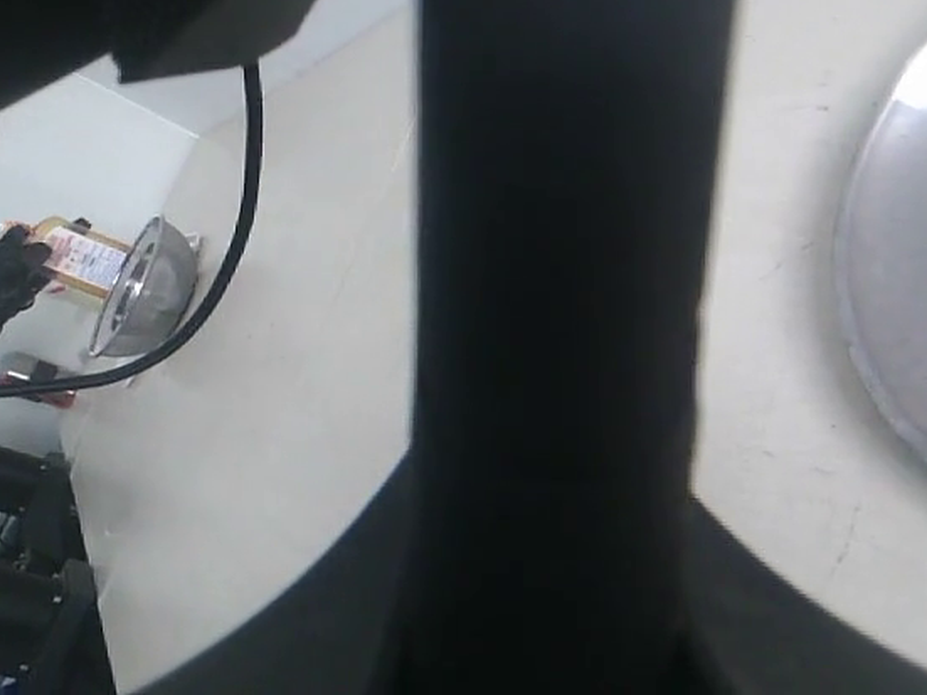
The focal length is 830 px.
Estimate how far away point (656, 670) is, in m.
0.063
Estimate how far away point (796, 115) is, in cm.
33.4
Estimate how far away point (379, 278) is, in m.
0.598
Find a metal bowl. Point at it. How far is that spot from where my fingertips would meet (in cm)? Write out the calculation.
Where the fingertips would meet: pixel (531, 493), depth: about 12.0 cm
Metal bowl: pixel (150, 295), depth: about 100.3 cm
Forward = object depth - fingertip depth = 100.3 - 12.0 = 88.3 cm
Right of the fingertips: about -44.6 cm
Down from the fingertips: about 0.8 cm
Total distance = sqrt(forward^2 + right^2 + down^2) = sqrt(88.3^2 + (-44.6)^2 + 0.8^2) = 98.9 cm
